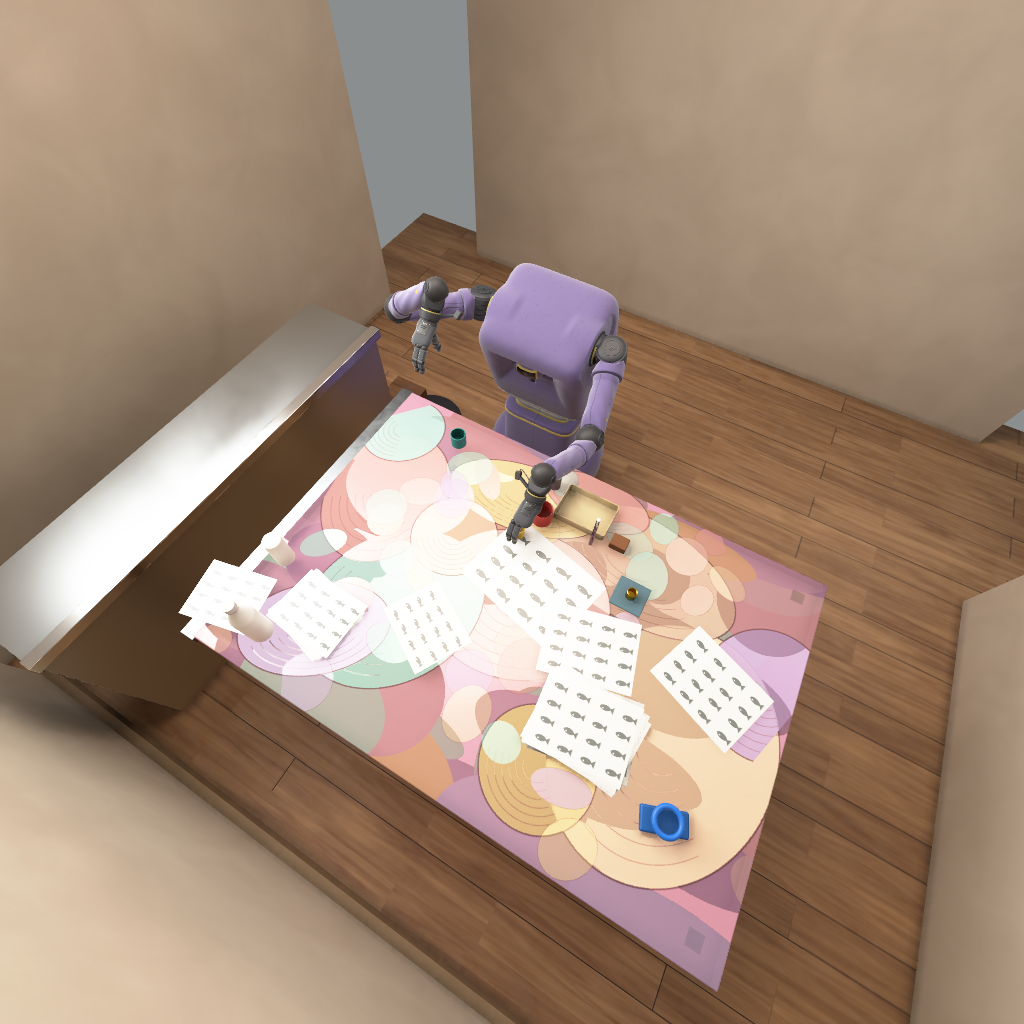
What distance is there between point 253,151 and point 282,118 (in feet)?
0.654

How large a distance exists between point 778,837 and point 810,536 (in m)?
1.324

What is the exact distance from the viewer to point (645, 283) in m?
3.049

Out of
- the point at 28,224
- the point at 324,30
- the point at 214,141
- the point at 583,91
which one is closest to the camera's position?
the point at 28,224

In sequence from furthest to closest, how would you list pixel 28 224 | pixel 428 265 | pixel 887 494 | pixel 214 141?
pixel 428 265 > pixel 887 494 > pixel 214 141 > pixel 28 224

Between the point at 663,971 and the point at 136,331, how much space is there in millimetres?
2950

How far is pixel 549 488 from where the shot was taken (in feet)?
4.797

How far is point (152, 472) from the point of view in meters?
1.660

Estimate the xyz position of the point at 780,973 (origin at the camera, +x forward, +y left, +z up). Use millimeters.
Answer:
(1670, -879, -1511)

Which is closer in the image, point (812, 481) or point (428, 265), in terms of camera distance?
point (812, 481)

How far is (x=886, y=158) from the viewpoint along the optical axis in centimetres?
208.7

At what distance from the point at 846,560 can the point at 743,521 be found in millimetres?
491

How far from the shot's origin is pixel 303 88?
2128mm

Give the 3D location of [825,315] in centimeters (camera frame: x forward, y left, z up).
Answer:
(267.3, -164.3, 103.0)

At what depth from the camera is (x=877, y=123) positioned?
6.634 feet

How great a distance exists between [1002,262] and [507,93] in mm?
2412

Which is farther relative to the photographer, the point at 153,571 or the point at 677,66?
the point at 677,66

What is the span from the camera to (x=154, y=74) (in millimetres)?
1661

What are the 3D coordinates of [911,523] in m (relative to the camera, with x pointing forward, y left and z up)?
(2.527, -1.979, -0.057)

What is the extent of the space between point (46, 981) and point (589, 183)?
3.366m

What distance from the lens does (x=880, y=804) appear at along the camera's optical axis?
1917mm

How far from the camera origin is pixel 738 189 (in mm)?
2435

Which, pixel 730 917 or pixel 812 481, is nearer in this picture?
pixel 730 917
